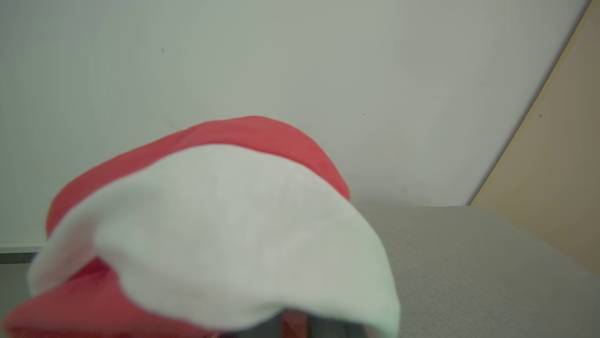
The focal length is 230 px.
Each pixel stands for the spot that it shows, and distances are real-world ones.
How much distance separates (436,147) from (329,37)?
1.774ft

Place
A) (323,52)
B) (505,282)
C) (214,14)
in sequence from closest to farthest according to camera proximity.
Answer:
(505,282) < (214,14) < (323,52)

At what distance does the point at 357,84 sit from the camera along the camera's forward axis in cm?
61.8

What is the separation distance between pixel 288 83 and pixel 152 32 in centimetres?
30.0

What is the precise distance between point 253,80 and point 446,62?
1.854 ft

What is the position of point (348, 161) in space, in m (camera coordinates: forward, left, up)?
(0.731, -0.154, 0.085)

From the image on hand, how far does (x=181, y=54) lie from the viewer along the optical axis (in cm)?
47.8

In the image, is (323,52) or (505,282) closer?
(505,282)

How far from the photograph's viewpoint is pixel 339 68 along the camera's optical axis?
58.5 cm

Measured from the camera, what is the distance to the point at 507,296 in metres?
0.353

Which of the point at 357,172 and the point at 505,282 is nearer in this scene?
the point at 505,282

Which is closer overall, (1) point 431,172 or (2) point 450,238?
(2) point 450,238

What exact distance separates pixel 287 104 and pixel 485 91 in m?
0.686

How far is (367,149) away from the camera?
731 mm

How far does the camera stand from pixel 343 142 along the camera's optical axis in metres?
0.693

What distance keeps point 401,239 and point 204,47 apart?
571mm

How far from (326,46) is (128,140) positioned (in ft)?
1.701

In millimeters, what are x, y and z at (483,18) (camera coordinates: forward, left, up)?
(621, -527, 486)

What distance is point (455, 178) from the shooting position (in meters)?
0.924

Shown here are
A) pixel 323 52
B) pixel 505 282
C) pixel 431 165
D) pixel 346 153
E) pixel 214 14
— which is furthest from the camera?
pixel 431 165

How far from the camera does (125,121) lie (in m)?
0.505

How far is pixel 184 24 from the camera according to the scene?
0.455m

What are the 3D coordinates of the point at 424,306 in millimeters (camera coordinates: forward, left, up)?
(313, -173, -164)
